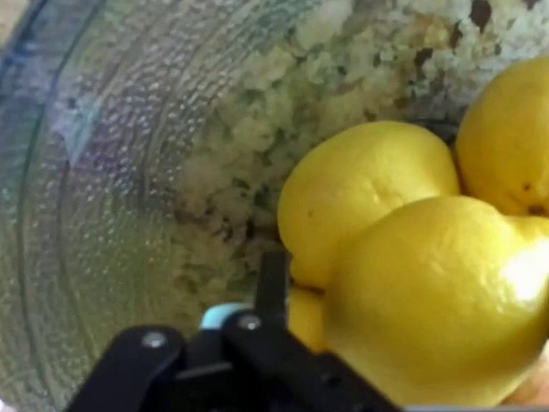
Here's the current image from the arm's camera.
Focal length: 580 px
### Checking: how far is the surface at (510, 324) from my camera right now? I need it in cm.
14.5

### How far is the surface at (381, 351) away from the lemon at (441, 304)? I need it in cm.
2.1

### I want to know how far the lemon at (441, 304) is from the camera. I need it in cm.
14.6

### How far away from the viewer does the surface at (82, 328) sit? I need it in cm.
17.9

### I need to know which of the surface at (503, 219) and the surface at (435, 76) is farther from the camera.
surface at (435, 76)

